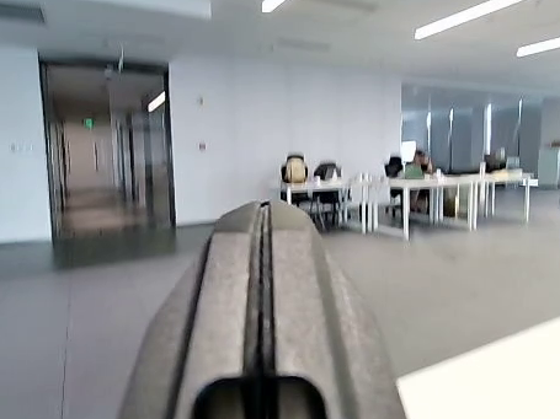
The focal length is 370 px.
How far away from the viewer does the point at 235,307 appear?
0.063m

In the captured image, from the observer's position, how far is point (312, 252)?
0.072m

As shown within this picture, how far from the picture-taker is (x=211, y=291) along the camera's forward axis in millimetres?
66

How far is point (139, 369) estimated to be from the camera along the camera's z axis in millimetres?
64

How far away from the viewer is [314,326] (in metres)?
0.062

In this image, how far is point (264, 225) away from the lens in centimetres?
7.7
